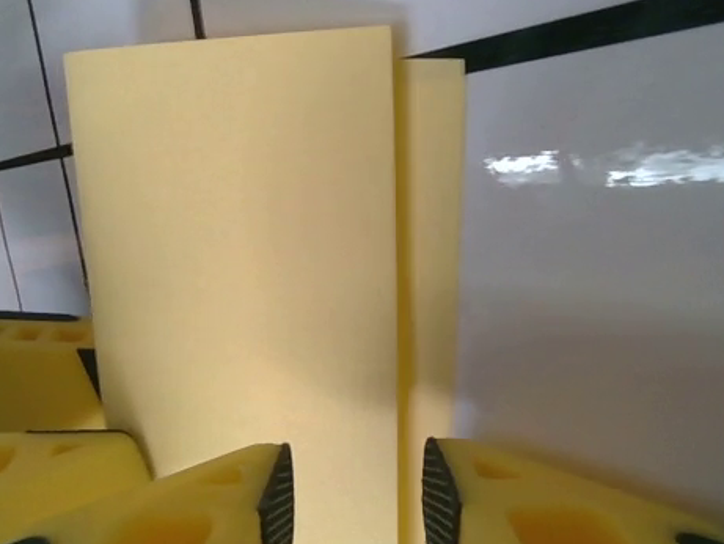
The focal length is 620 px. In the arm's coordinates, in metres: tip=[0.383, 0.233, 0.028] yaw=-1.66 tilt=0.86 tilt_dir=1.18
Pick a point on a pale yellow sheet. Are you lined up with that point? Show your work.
Pale yellow sheet: at (236, 158)
Spot straight below the gripper: (424, 437)
Error right in the image ≈ -0.033 m
Error up in the image ≈ 0.045 m
Image right, in the arm's axes = (cos(yaw), sin(yaw)) = (cos(-1.66), sin(-1.66)) = (-0.089, -0.996)
Image up, in the arm's axes = (-sin(yaw), cos(yaw)) = (0.996, -0.089)
Move = error right · image right + error up · image up = -0.033 · (-0.089, -0.996) + 0.045 · (0.996, -0.089) = (0.048, 0.029) m
New position = tip + move = (0.383, 0.233) + (0.048, 0.029) = (0.431, 0.262) m
Distance to move = √(0.048² + 0.029²) = 0.056 m
Lined up (within 0.02 m)? 0.056 ≥ 0.02, so no
